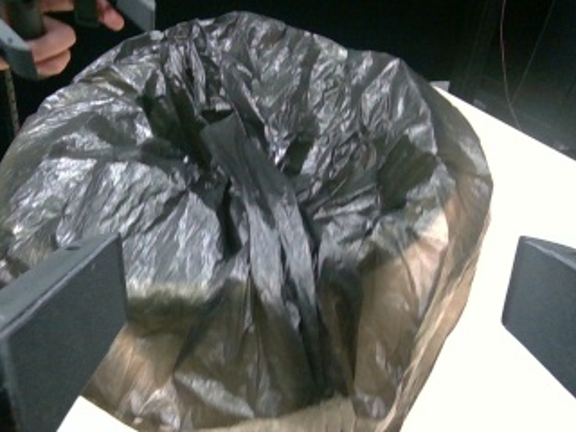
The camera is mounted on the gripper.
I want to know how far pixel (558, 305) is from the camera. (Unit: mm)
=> 79 millimetres
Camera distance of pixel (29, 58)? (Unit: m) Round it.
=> 0.23 metres
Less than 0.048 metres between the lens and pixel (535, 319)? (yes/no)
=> No
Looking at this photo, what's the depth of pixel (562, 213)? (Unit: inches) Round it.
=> 16 inches
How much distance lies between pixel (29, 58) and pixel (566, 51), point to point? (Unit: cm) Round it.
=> 171 centimetres
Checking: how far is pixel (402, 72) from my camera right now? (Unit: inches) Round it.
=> 8 inches
